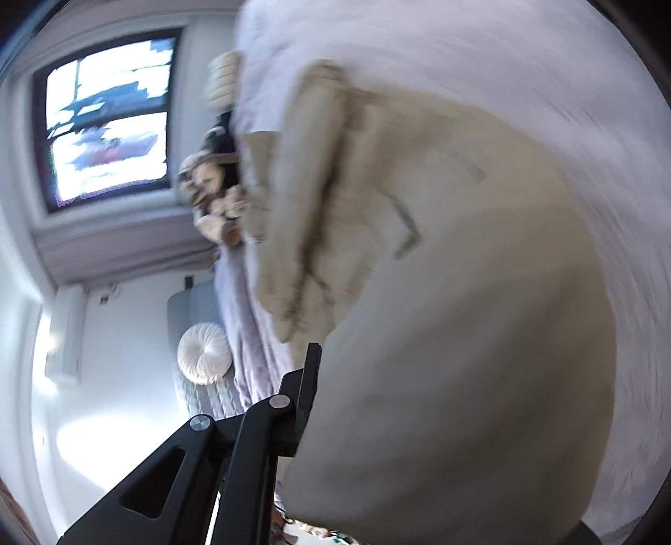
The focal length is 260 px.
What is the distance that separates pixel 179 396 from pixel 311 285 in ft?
4.908

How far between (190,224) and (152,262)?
1.806ft

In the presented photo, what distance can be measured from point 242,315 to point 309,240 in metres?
0.696

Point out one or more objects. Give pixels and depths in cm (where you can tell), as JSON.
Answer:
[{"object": "round white cushion", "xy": [204, 353], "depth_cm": 134.4}, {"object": "beige garment", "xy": [440, 293]}, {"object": "pale lilac bed", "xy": [544, 63]}]

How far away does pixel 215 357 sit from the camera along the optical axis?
1330 mm

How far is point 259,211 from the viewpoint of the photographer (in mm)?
481

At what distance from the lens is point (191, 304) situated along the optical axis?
171.1 centimetres

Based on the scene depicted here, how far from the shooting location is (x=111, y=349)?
143.8cm

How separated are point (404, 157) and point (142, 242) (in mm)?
2234

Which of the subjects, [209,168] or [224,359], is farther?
[224,359]

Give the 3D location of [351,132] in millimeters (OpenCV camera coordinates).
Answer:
(21, -139, 203)

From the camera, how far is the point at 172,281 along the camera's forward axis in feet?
6.693

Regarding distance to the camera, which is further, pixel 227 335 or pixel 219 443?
pixel 227 335

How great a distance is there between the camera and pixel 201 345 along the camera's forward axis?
1377mm

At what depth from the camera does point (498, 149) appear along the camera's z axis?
10.5 cm

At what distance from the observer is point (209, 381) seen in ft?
4.271

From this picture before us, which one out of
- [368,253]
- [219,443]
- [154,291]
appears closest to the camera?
[219,443]

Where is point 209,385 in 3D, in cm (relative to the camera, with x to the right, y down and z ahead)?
(-70.3, 58.6, 133.5)
